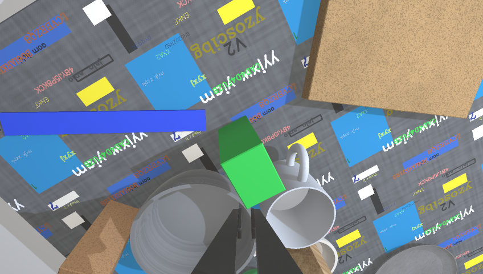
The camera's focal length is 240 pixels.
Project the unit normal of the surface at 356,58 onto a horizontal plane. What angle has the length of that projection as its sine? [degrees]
0 deg.
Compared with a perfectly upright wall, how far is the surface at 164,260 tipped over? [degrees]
10 deg.
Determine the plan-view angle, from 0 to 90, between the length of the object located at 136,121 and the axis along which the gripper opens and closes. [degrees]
1 deg.
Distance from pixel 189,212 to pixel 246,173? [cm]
15 cm.
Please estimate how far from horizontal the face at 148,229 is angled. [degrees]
77 deg.
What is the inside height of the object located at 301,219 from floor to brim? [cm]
7 cm.
